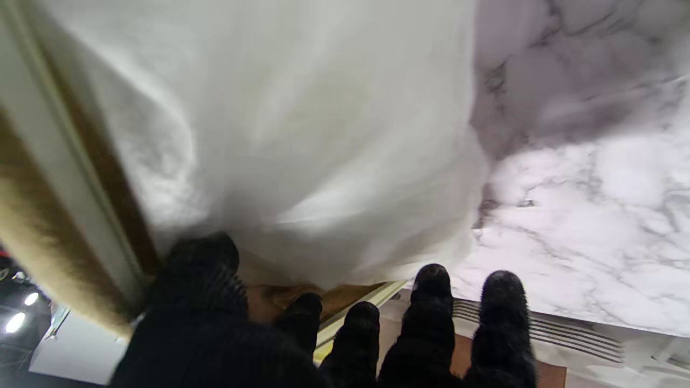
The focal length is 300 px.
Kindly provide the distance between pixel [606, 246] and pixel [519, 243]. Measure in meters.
Around 0.059 metres
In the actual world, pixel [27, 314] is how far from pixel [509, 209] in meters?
Around 4.995 metres
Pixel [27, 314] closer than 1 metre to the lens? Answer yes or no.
No
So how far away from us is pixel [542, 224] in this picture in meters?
Around 0.227 metres
